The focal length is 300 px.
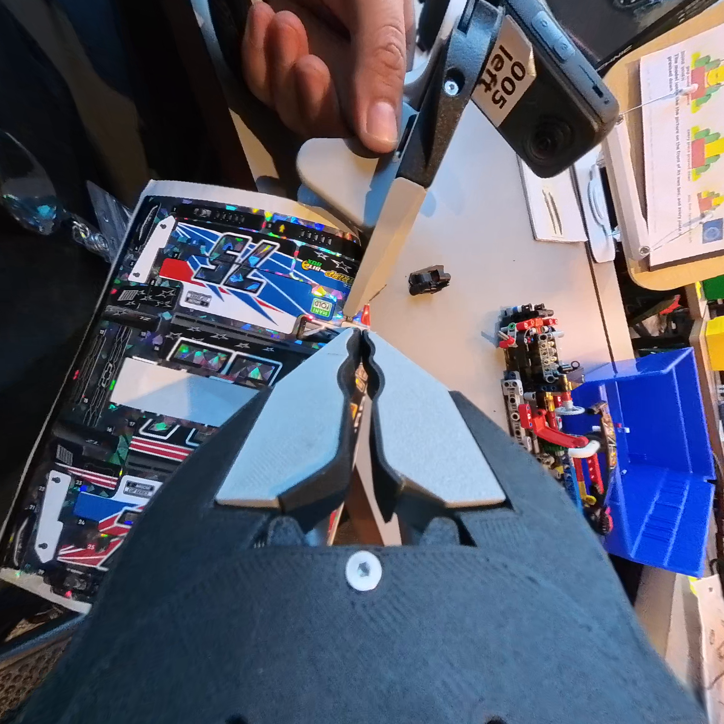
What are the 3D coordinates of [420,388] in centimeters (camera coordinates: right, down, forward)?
(1.9, 0.9, 9.7)

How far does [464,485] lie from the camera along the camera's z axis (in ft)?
0.222

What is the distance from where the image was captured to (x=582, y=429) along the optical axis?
0.361 metres

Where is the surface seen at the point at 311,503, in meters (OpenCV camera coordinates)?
(-0.011, 0.032, 0.068)

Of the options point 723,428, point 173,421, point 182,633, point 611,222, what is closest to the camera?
point 182,633

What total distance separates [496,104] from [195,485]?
239 mm

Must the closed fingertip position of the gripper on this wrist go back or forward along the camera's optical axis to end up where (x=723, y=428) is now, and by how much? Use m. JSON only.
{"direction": "forward", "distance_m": 1.309}

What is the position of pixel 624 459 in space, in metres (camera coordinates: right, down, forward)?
(0.451, 0.168, 0.523)

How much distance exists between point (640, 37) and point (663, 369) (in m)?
0.517

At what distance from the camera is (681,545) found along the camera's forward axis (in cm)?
34.5

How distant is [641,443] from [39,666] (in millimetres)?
745

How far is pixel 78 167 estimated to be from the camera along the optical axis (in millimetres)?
147

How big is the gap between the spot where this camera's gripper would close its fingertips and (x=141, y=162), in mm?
162

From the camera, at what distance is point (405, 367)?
107 mm

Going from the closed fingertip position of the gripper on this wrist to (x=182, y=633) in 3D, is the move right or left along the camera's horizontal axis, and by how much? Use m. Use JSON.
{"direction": "left", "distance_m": 0.025}

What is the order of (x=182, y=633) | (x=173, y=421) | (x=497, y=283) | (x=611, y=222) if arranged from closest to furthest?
(x=182, y=633) < (x=173, y=421) < (x=497, y=283) < (x=611, y=222)

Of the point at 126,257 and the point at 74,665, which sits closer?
the point at 74,665

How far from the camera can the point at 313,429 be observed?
0.081 metres

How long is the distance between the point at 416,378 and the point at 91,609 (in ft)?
0.289

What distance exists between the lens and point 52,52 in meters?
0.141

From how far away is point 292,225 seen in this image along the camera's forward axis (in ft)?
0.478

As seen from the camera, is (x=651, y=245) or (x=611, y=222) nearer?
(x=651, y=245)

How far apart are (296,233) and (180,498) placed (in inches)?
4.79

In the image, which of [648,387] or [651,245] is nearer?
[651,245]

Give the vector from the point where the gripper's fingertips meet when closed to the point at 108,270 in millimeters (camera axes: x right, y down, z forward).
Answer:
(-128, -33, 1)

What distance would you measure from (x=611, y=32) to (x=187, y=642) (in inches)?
31.47

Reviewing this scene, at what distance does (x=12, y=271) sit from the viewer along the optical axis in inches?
4.69
